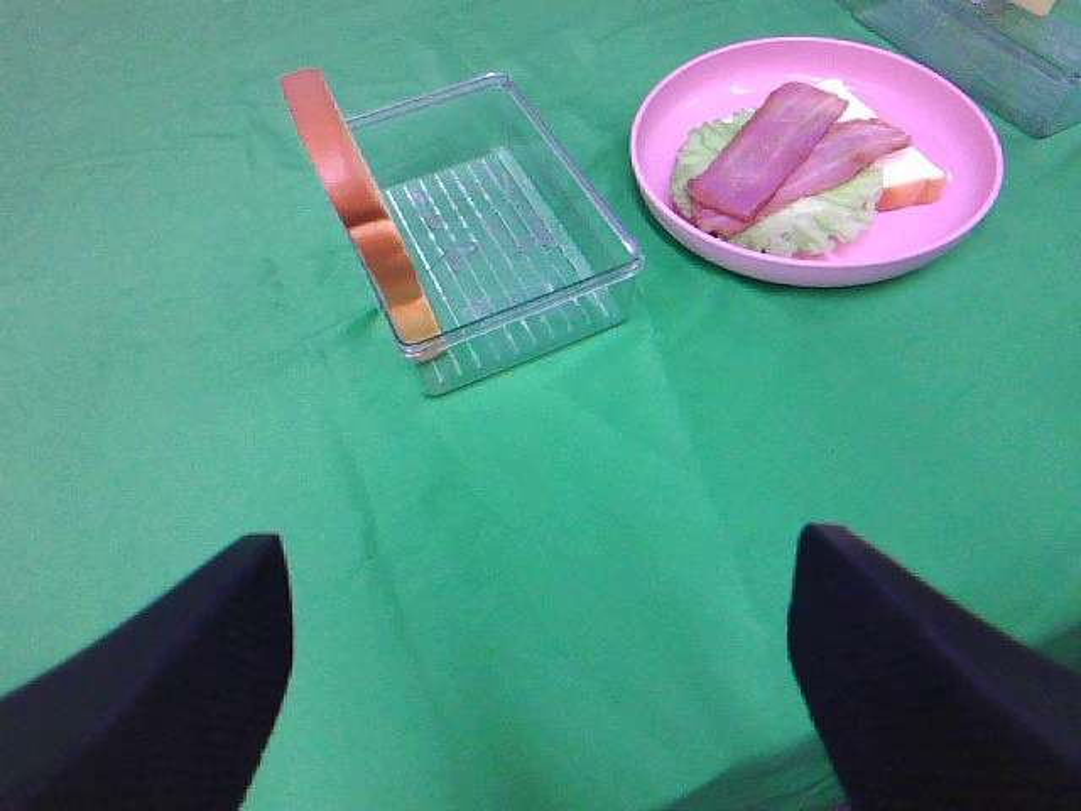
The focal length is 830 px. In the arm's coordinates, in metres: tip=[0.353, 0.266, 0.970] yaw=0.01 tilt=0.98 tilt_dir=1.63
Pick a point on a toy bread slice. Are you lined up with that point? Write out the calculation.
Toy bread slice: pixel (347, 178)
Going straight down, the gripper lands: below the image
Offset right in the image ≈ -0.089 m
Offset up in the image ≈ 0.232 m
Image right, in the arm's axes = (cos(yaw), sin(yaw)) = (cos(0.01), sin(0.01)) = (1.000, 0.010)
Image up, in the arm's axes = (-sin(yaw), cos(yaw)) = (-0.010, 1.000)
Move = offset right · image right + offset up · image up = -0.089 · (1.000, 0.010) + 0.232 · (-0.010, 1.000) = (-0.091, 0.231) m
Goal = tip + move = (0.353, 0.266) + (-0.091, 0.231) = (0.262, 0.497) m
Distance to move = √((-0.091)² + 0.231²) = 0.248 m
Lined up (within 0.02 m)? 0.248 ≥ 0.02, so no
